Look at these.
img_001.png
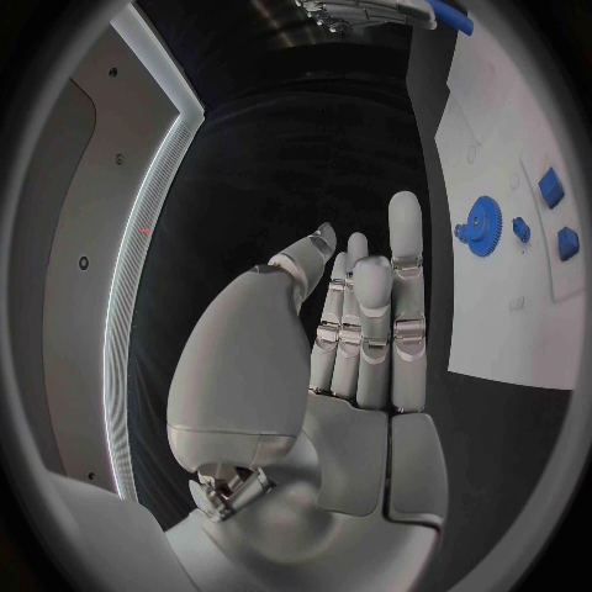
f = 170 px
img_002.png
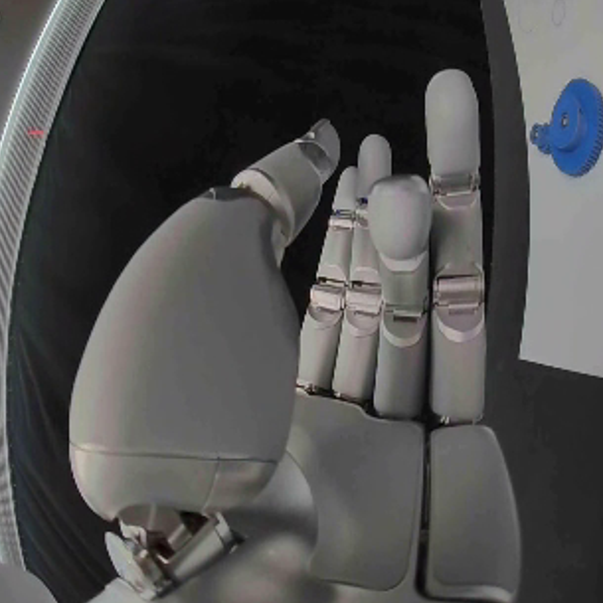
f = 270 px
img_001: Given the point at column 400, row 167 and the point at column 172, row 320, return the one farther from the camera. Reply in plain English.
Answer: Farther: the point at column 172, row 320
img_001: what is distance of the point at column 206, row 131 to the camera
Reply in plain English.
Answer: I'd say 102.0 cm.
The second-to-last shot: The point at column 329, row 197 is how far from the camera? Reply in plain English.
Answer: The depth is 55.2 cm.
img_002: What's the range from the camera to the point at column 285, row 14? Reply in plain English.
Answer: It's 52.6 cm away.
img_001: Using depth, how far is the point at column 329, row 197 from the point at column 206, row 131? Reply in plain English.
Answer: Estimated: 129.8 cm.
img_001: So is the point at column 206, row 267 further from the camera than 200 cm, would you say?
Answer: Nope.
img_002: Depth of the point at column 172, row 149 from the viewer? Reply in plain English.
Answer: Approximately 60.9 cm.
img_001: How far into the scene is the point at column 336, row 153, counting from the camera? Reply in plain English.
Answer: 57.4 cm from the camera.
